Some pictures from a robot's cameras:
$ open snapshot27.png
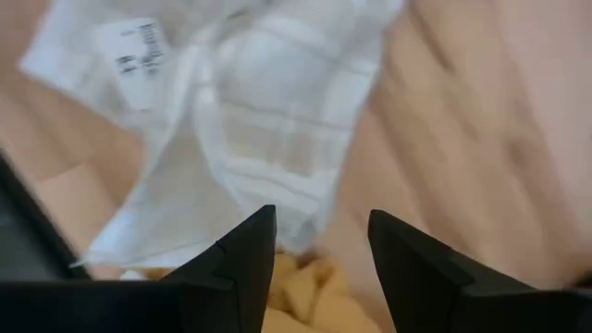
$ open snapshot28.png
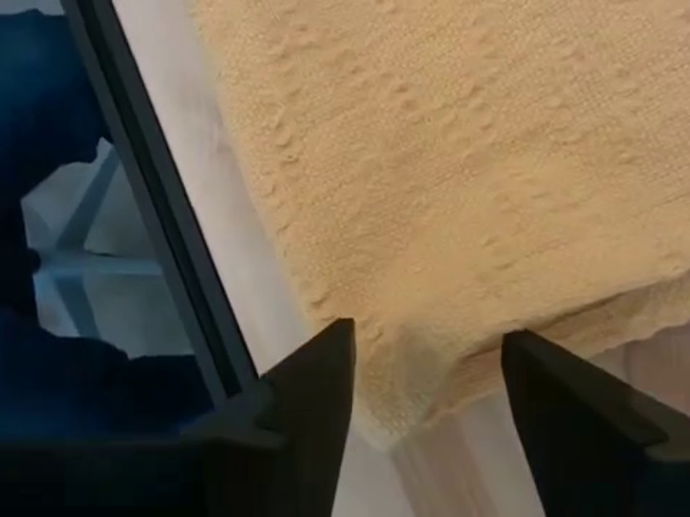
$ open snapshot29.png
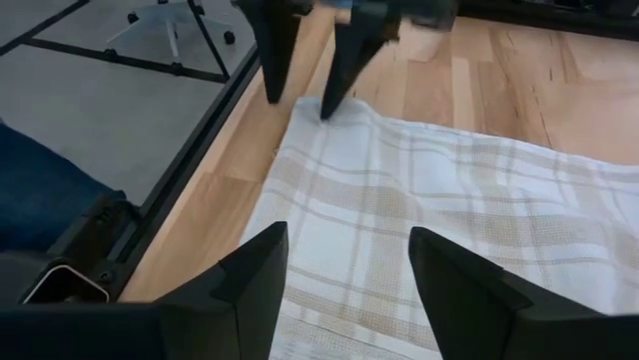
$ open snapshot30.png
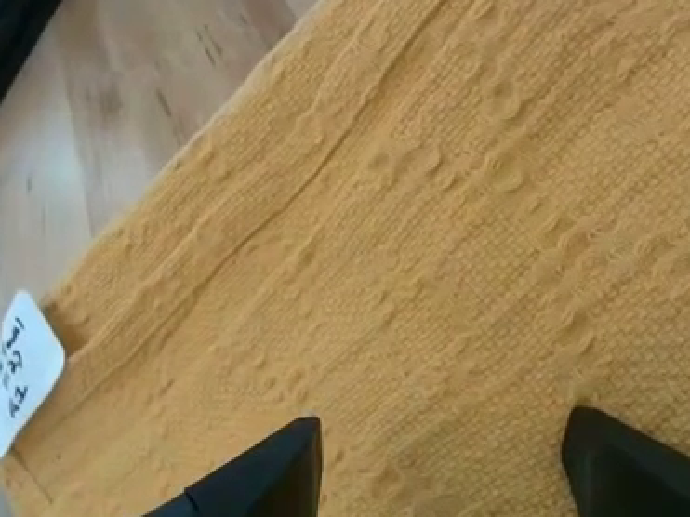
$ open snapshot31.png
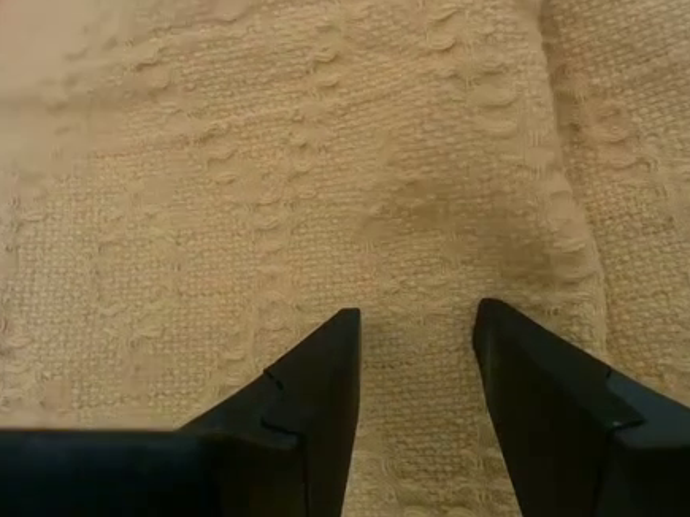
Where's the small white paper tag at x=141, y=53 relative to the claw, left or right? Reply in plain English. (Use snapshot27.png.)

Hmm, left.

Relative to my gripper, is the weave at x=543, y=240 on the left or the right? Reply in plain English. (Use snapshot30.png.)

Confirmed: right.

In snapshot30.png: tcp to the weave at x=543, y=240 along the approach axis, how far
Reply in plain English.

About 3.0 cm, forward only.

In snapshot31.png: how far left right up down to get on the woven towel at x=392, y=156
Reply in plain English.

Just 0.7 cm to the left and 3.3 cm up.

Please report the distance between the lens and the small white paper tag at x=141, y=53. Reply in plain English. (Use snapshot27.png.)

The depth is 19.6 cm.

